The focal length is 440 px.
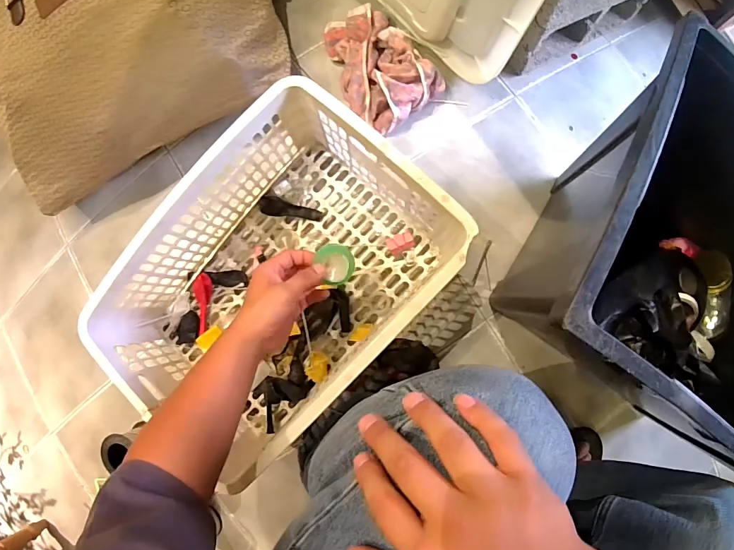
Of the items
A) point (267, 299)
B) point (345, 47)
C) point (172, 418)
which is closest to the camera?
point (172, 418)

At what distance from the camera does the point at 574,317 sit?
261 mm

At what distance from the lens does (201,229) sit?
62.2 centimetres

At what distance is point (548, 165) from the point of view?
70.9 cm

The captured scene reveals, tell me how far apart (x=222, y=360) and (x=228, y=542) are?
511 millimetres

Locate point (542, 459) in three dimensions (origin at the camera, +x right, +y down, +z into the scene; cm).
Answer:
(10.6, 10.9, 22.9)

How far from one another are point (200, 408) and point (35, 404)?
717mm

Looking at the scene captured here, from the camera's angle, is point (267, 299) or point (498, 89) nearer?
point (267, 299)

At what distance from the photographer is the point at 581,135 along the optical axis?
2.325 feet

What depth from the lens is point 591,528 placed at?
12.29 inches

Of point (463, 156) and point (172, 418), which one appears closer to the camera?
point (172, 418)

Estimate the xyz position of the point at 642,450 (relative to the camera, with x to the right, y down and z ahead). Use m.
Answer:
(0.495, 0.300, 0.614)

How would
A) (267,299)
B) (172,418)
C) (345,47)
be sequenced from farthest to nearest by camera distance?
(345,47) → (267,299) → (172,418)

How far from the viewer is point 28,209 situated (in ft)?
2.549

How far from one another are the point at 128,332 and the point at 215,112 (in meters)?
0.385

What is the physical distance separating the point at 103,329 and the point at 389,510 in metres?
0.526

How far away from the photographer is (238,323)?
468mm

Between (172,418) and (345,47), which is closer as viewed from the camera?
(172,418)

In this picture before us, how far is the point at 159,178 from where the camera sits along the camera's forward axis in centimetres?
76.4

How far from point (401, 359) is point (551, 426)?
0.441m

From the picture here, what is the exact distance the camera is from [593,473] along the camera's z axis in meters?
0.484

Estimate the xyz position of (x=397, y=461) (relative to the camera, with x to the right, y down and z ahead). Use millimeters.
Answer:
(18, 107, 235)

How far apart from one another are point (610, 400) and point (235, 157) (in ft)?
2.378
